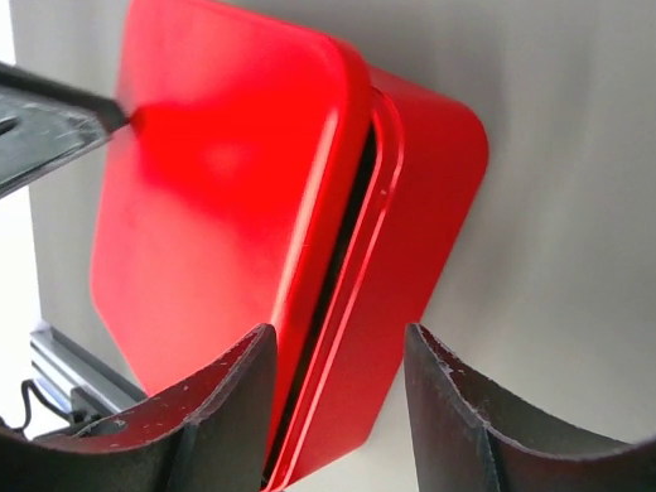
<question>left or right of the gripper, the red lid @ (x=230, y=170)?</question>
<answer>left</answer>
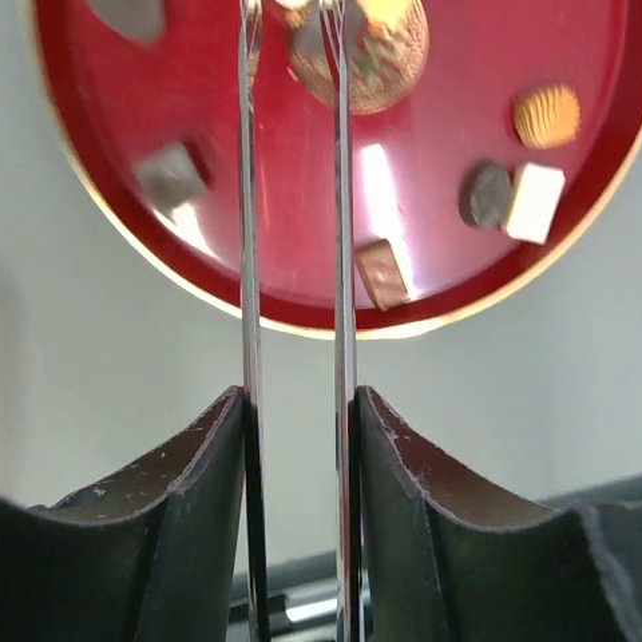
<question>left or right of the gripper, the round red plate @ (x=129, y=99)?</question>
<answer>left</answer>
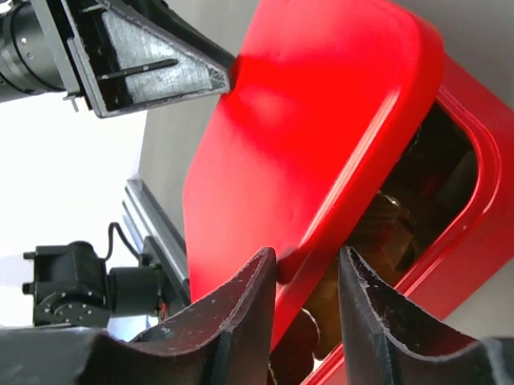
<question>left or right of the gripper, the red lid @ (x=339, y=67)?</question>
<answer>right</answer>
